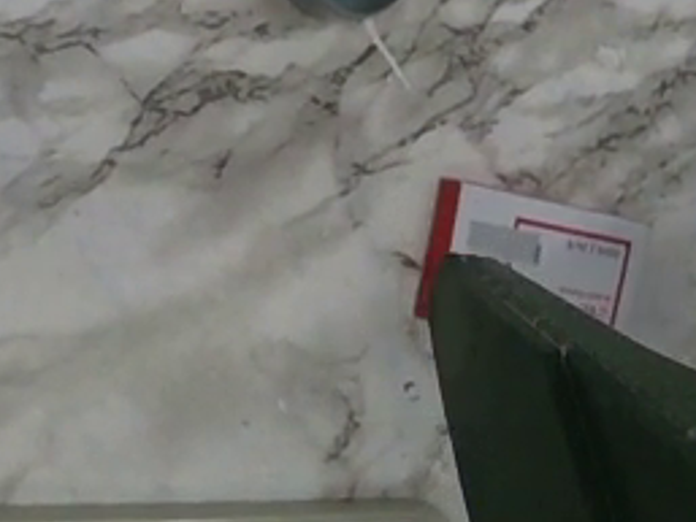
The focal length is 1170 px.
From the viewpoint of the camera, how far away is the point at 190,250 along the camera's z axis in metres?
0.29

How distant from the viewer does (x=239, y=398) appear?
1.017ft

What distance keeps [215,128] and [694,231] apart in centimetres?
17.0

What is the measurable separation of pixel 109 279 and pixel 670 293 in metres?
0.19

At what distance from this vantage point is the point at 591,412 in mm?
106

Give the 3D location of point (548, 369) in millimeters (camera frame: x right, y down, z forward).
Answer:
(18, 10, 116)

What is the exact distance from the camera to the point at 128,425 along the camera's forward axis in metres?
0.29

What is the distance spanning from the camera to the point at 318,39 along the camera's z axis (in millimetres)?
306

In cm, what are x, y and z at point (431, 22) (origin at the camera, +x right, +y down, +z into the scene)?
(2.2, -6.5, 32.4)

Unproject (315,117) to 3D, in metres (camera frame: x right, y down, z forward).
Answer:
(-0.010, -0.038, 0.309)

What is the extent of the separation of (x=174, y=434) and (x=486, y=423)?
0.586ft

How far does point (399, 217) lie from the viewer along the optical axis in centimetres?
32.8

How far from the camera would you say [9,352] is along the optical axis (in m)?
0.27

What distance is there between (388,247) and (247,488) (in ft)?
0.24

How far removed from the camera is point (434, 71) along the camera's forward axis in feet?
1.07

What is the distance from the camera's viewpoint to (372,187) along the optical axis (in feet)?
1.05
